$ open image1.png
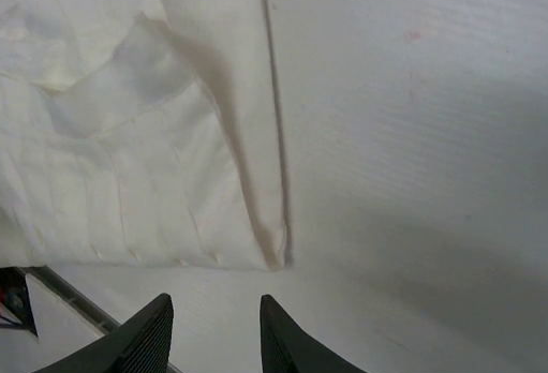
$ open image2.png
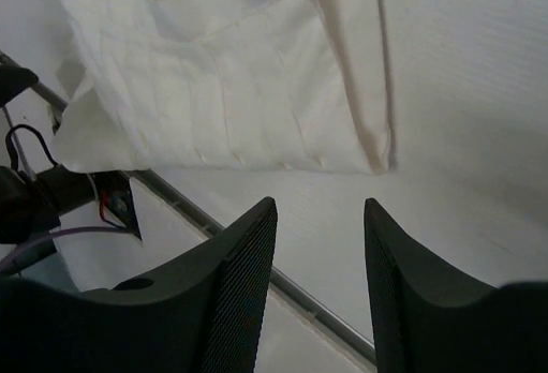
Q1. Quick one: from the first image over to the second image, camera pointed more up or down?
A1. Down.

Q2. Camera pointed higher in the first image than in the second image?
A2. Yes.

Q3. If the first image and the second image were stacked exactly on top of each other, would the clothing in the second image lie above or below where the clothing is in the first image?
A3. Above.

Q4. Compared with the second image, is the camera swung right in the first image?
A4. Yes.

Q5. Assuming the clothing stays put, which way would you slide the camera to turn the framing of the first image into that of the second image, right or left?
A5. Left.

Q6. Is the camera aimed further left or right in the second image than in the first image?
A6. Left.

